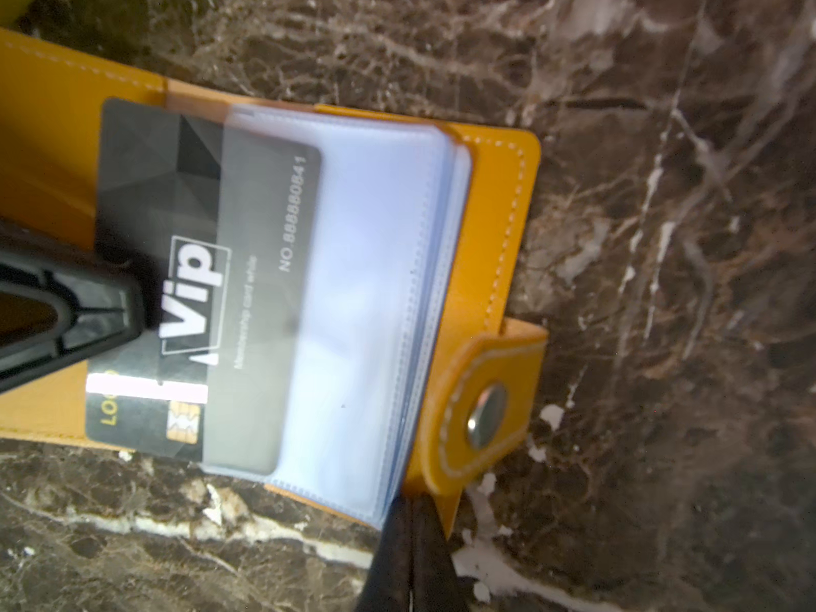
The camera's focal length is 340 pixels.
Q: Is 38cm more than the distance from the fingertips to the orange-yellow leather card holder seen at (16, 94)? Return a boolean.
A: true
